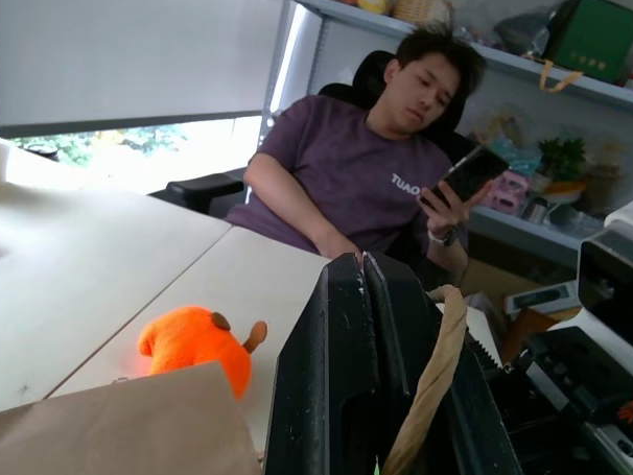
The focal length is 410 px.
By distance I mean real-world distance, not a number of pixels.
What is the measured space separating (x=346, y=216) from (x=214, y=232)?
0.429 meters

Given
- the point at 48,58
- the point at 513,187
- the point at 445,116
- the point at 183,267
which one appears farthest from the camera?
the point at 513,187

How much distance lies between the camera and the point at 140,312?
0.404 m

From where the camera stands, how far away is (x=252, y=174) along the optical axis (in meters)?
0.961

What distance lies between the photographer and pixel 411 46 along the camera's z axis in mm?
983

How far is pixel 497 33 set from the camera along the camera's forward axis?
136.0cm

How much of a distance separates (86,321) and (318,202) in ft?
2.153

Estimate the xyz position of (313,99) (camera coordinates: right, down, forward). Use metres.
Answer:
(-0.007, -0.347, 1.036)

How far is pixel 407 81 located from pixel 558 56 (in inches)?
22.49

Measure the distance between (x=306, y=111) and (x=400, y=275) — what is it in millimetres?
991

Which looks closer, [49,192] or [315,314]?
[315,314]

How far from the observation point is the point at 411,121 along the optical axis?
0.999 meters

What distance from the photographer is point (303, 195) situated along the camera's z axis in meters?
0.928

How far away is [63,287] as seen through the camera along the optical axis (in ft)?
1.312

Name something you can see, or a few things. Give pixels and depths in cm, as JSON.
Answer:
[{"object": "twine handle", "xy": [429, 392], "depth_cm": 5.6}, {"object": "person", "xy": [372, 167], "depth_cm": 99.2}]

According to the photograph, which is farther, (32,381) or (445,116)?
(445,116)

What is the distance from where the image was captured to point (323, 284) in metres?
0.082

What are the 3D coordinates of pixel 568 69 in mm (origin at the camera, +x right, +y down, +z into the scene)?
(749, -501, 1212)
